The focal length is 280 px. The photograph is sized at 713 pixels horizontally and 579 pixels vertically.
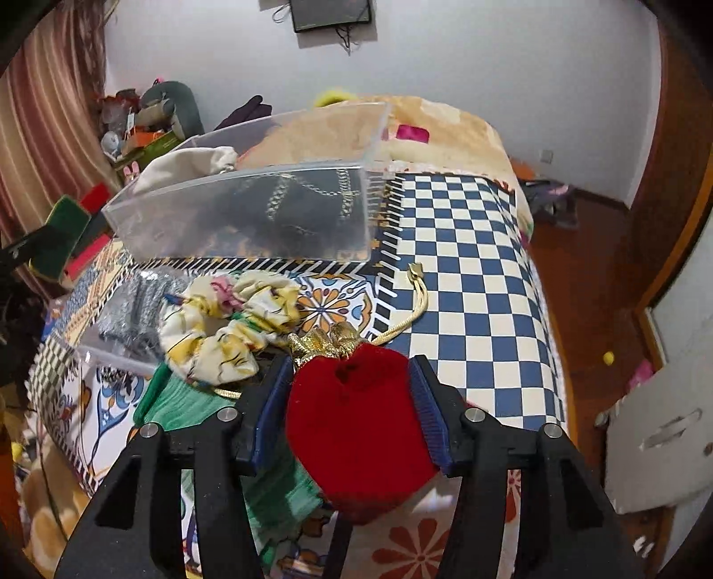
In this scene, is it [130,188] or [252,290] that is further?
[130,188]

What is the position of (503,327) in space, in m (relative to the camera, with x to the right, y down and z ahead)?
(0.087, 0.018, 0.137)

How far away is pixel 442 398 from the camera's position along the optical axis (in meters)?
0.082

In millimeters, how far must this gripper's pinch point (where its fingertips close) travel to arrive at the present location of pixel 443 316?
61

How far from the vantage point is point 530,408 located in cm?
10.6

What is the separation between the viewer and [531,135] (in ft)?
3.741

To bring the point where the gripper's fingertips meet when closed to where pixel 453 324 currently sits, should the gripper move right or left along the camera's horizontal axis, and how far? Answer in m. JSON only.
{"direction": "right", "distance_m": 0.057}

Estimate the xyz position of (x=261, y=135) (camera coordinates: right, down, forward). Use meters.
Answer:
(-0.098, -0.182, 0.264)

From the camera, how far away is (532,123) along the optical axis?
1.081 m

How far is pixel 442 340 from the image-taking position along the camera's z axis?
0.139m

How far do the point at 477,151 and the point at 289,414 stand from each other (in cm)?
71.7

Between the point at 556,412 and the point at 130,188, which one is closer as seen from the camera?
the point at 556,412

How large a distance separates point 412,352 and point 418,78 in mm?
1532

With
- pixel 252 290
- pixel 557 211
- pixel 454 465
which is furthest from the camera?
pixel 557 211

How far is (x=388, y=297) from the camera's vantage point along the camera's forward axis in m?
0.163

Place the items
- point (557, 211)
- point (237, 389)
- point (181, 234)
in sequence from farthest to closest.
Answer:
point (557, 211), point (181, 234), point (237, 389)

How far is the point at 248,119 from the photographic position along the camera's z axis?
0.781m

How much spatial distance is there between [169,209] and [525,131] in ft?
5.741

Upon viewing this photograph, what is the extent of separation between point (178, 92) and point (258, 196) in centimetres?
183.2

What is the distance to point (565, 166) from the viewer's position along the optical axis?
1202 millimetres

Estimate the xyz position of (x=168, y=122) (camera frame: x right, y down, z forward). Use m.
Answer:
(-1.137, -1.094, 1.201)

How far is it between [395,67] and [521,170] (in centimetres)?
84.3

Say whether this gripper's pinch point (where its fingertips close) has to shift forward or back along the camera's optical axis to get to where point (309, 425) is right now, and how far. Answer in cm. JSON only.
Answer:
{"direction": "back", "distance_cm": 3.8}

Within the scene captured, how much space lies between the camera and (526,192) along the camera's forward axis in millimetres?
1075

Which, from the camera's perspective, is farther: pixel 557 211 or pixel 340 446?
pixel 557 211

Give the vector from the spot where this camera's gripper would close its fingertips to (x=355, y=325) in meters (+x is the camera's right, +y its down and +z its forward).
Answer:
(0.003, -0.020, 0.025)
